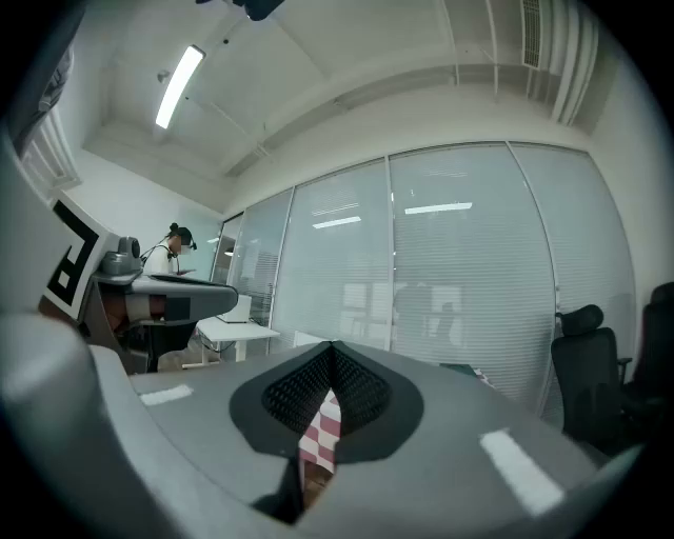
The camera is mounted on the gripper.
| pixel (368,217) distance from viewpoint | 1139 mm. |
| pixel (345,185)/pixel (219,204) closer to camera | Pixel (345,185). |
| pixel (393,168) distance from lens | 1125 mm. |
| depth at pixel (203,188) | 2285 mm. |
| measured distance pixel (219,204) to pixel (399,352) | 3552 mm. |
